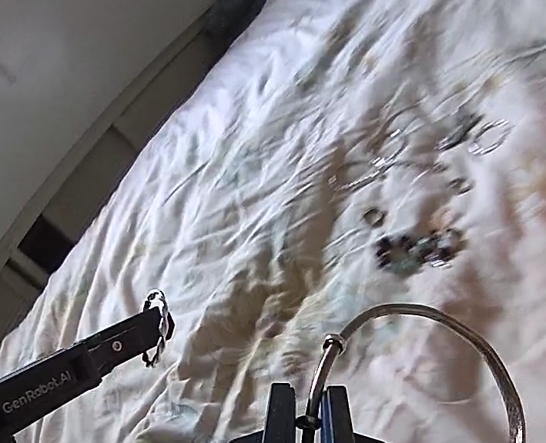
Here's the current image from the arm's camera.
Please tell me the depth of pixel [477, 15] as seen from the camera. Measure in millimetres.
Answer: Approx. 565 millimetres
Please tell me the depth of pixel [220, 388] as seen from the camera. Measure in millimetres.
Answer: Approx. 376 millimetres
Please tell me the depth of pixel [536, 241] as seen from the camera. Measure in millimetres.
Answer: Approx. 289 millimetres
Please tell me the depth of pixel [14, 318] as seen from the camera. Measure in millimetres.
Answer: Approx. 1403 millimetres
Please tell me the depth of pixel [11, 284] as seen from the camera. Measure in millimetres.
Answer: Approx. 1410 millimetres
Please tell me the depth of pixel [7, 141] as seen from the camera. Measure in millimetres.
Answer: Approx. 1429 millimetres
